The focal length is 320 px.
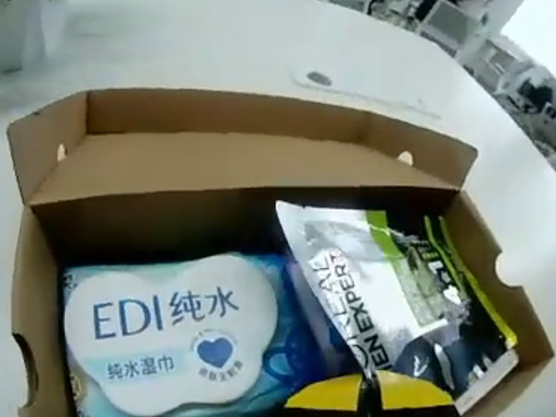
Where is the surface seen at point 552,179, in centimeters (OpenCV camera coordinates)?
(66.2, -9.1, 57.5)

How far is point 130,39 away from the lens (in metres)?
0.412

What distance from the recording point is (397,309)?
5.60 inches

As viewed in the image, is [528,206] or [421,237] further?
[528,206]

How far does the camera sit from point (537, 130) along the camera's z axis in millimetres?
3294

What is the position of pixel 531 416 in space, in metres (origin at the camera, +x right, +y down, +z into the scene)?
(0.233, 0.205, 0.188)

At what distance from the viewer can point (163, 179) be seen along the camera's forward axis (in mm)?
162

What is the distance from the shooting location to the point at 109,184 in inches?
5.89

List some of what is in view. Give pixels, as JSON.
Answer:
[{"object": "open cardboard shoe box", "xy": [243, 166]}]

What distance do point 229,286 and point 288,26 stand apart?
0.607 metres

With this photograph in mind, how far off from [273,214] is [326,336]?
74 mm

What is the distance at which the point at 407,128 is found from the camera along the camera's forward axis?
0.289 meters

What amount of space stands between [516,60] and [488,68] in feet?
2.296

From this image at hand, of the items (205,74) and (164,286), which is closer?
(164,286)

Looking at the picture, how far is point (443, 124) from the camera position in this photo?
1.677 feet

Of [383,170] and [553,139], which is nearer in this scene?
[383,170]

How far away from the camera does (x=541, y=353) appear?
0.145m

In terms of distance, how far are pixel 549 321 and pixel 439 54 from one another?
0.935 m
